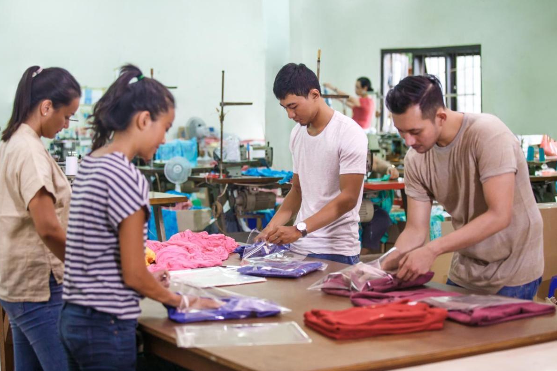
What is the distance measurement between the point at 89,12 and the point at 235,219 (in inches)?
182

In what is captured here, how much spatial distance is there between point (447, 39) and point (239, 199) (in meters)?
6.29

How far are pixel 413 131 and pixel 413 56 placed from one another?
9.18 m

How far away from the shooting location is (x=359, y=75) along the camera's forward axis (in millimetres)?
10824

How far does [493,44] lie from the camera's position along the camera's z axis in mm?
10446

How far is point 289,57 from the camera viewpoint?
26.0ft

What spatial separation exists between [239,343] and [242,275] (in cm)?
78

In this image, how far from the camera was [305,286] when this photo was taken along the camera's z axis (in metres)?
2.12

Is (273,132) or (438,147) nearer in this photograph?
(438,147)

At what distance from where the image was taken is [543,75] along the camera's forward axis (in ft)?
33.5

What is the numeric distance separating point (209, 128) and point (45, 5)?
9.01ft

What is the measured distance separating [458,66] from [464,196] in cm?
917

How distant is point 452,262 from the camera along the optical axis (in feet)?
7.23

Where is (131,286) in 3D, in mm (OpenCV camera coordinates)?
(-341, 236, 1521)

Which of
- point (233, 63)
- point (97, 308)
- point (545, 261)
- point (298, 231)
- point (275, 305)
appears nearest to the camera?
point (97, 308)

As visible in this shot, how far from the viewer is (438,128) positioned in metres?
2.01

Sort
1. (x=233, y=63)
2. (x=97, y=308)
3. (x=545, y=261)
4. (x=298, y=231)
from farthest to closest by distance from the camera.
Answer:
(x=233, y=63) > (x=545, y=261) > (x=298, y=231) > (x=97, y=308)

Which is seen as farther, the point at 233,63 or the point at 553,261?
the point at 233,63

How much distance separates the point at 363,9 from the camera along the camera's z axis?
35.4ft

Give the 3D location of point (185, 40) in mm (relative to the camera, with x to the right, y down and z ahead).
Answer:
(-1408, -2210, 9927)

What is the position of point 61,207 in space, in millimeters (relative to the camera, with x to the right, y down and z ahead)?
(-671, 68, 2024)

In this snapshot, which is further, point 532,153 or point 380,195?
point 532,153

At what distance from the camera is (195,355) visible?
61.5 inches
